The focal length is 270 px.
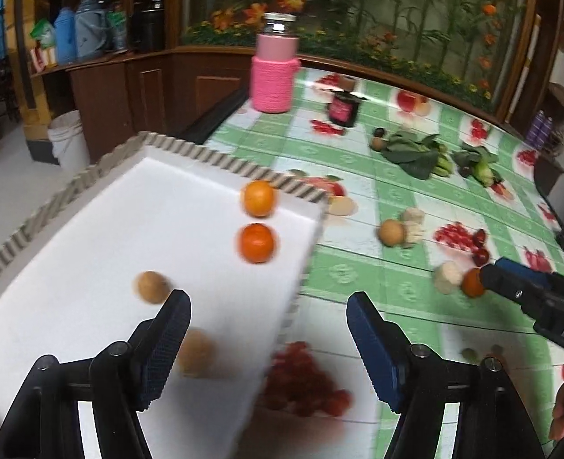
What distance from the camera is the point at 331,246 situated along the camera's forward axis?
10.29 inches

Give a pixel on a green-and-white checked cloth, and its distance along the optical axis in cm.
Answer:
(364, 171), 36.7 cm

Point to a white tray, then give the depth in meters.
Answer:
[95,250], 0.195 meters

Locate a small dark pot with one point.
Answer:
(344,109)

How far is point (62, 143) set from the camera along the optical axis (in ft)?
4.093

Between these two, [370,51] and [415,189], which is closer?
[415,189]

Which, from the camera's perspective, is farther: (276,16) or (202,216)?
(276,16)

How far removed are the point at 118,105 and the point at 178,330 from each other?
1479 mm

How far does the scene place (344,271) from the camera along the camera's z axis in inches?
9.49

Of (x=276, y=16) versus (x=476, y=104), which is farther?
(x=476, y=104)

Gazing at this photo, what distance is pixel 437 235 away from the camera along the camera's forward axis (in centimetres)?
29.4

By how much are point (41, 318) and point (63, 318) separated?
2.3 cm

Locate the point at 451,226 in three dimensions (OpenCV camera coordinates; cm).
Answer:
(22.6, -0.4, 31.2)

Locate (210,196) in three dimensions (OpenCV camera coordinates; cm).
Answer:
(-7.3, -3.3, 27.1)

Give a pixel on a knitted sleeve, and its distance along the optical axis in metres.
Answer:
(274, 74), 0.410 metres

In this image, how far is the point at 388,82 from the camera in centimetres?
107.1

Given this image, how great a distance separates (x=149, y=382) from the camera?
0.064 m

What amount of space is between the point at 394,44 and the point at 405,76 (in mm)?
170

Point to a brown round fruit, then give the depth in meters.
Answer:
[391,233], 0.258 meters

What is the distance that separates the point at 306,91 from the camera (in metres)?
0.564

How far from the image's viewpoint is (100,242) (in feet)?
0.666

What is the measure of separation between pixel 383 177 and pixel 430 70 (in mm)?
1201
